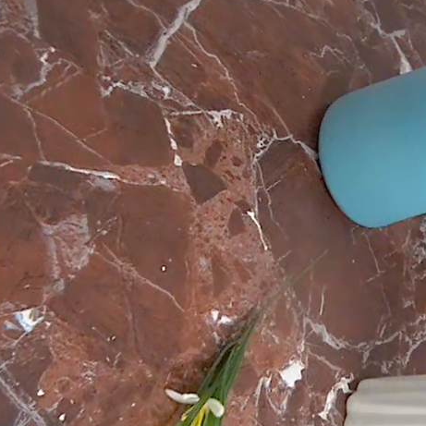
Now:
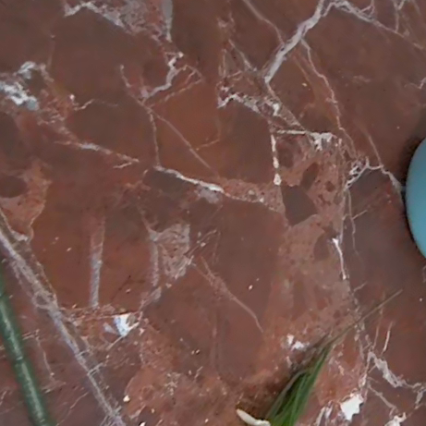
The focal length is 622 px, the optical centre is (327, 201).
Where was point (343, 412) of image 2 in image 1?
[284, 380]
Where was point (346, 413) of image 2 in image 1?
[287, 380]
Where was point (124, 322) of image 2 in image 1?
[27, 317]
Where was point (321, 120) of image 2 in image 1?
[217, 98]
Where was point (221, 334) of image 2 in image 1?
[137, 317]
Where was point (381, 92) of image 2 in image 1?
[279, 65]
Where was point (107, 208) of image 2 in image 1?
out of view
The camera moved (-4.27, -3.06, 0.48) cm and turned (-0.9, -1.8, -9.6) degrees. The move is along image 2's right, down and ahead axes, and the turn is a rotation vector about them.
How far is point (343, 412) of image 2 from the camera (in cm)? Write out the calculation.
In image 1: (284, 380)
Lens distortion: small, but non-square pixels can throw off triangulation
Depth by eye ~ 40.3 cm
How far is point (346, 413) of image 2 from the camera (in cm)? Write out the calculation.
In image 1: (287, 380)
Lens distortion: small, but non-square pixels can throw off triangulation
Depth by eye ~ 40.4 cm
